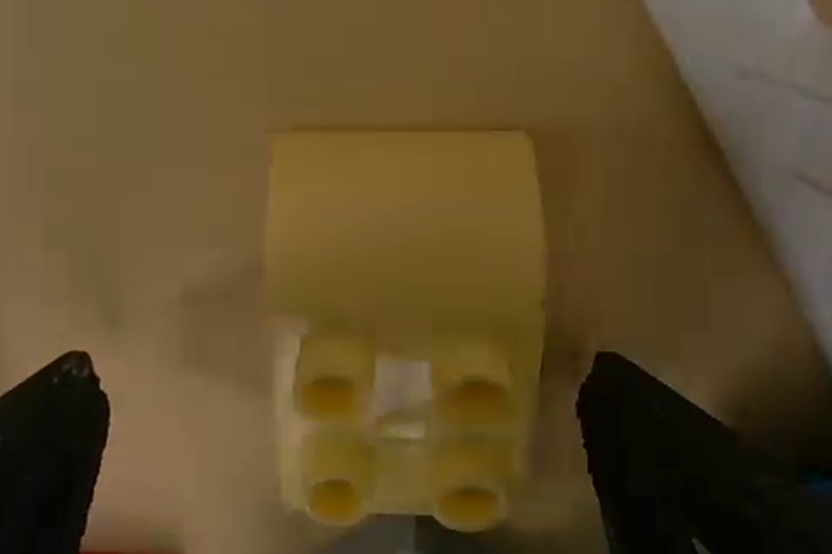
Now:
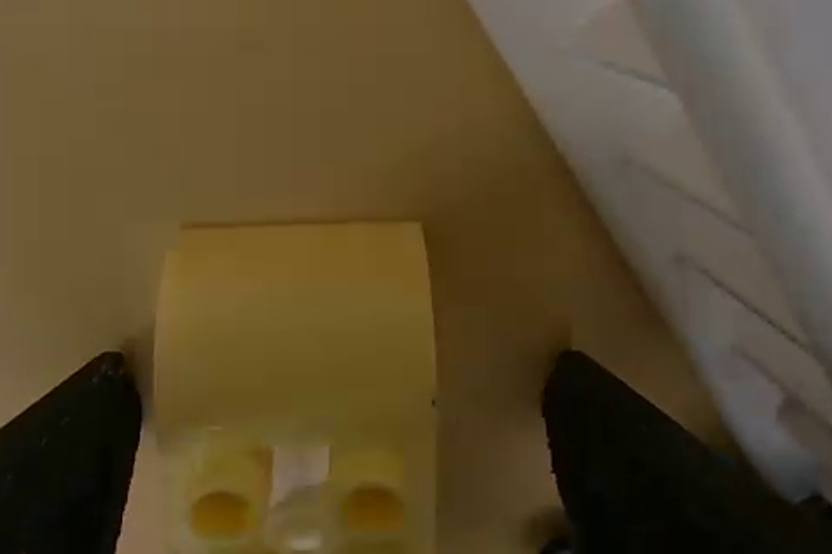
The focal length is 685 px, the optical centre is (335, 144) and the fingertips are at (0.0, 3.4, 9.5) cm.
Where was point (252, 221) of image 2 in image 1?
[350, 125]
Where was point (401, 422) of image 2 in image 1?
[505, 323]
